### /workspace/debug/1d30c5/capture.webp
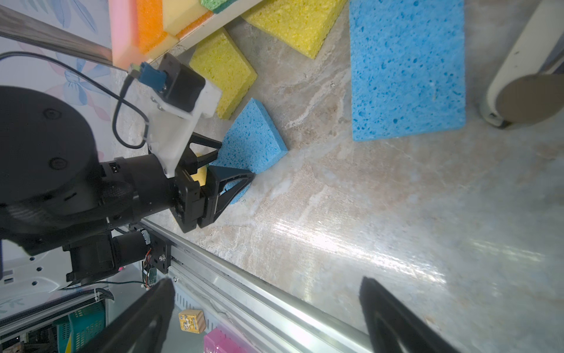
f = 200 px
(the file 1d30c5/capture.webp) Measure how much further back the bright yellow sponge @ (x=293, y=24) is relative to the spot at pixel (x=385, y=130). Relative to the spot at pixel (x=385, y=130), the bright yellow sponge @ (x=293, y=24) is further back by 1.7 in.
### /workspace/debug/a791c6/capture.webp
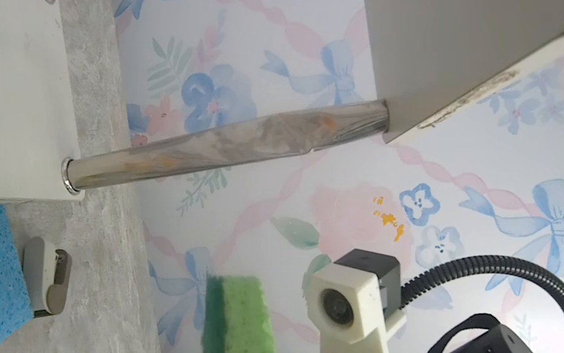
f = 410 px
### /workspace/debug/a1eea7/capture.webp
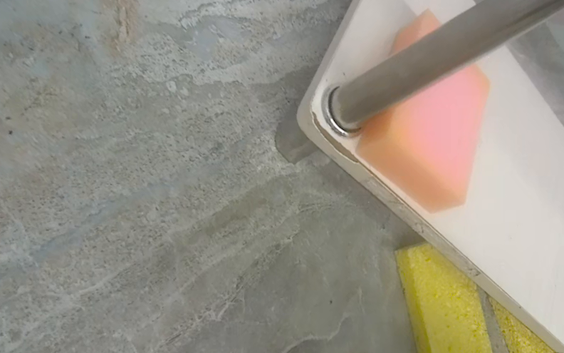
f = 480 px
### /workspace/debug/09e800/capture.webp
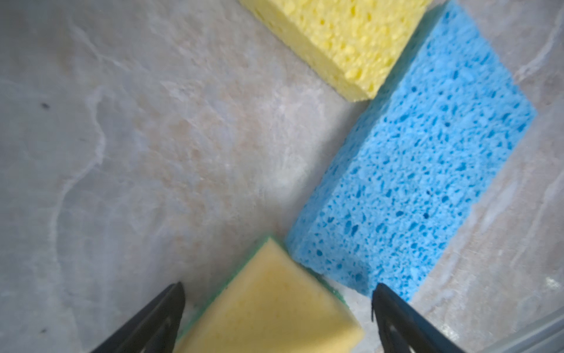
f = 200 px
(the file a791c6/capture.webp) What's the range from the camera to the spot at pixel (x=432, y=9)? The distance between the lens and the spot at pixel (x=432, y=9) is 8.5 in.
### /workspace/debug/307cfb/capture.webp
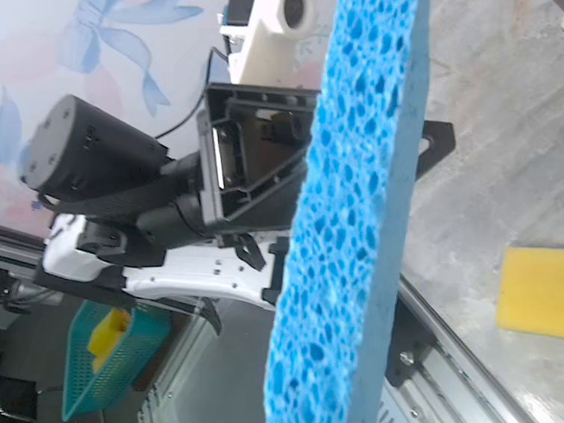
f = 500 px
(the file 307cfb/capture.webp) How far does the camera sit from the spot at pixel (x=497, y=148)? The estimated depth of the spot at pixel (x=497, y=148) from the camera is 20.5 in.
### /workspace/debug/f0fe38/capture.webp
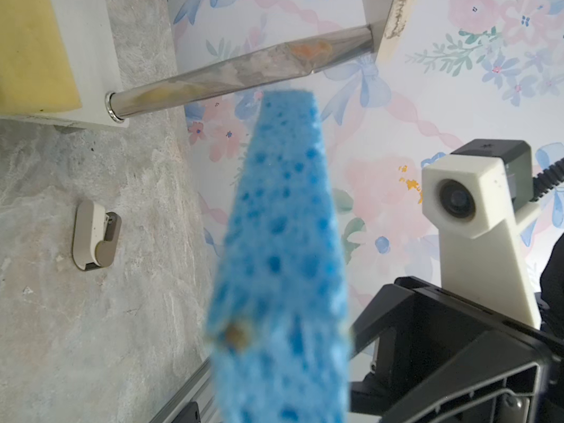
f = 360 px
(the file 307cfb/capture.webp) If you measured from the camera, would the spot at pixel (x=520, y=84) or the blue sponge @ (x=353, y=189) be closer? Out of the spot at pixel (x=520, y=84) and the blue sponge @ (x=353, y=189), closest to the camera is the blue sponge @ (x=353, y=189).
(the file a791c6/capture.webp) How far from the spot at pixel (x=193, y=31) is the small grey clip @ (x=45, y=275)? The small grey clip @ (x=45, y=275) and the spot at pixel (x=193, y=31) sit about 20.5 in from each other.
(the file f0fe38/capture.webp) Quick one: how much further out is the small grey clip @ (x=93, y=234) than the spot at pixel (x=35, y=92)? The camera's distance to the small grey clip @ (x=93, y=234) is greater than its distance to the spot at pixel (x=35, y=92) by 5.0 in.
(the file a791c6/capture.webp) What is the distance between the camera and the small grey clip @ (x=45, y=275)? In camera coordinates, the small grey clip @ (x=45, y=275) has a depth of 13.5 in.
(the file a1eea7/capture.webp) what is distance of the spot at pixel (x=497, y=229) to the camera The depth of the spot at pixel (x=497, y=229) is 13.4 in.
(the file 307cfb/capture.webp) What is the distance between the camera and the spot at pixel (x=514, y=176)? From the lens, the spot at pixel (x=514, y=176) is about 19.5 in away.
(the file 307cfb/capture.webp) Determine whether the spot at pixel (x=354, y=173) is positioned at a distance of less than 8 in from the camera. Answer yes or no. Yes.
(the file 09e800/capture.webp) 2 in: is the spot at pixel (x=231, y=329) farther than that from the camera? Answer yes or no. Yes.
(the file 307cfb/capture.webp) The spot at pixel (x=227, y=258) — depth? Relative to the camera, the spot at pixel (x=227, y=258) sits at a depth of 21.2 in.
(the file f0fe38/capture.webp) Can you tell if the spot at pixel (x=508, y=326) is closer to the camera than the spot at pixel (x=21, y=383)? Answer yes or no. Yes.
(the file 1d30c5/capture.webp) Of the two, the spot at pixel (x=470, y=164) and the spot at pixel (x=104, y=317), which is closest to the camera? Measured from the camera, the closer of the spot at pixel (x=470, y=164) and the spot at pixel (x=104, y=317) is the spot at pixel (x=470, y=164).
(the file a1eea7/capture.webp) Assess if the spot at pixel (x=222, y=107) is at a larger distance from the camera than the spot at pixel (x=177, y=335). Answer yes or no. Yes.
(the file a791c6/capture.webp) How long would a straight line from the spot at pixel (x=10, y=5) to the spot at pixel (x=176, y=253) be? The distance from the spot at pixel (x=10, y=5) to the spot at pixel (x=176, y=253) is 19.2 in.
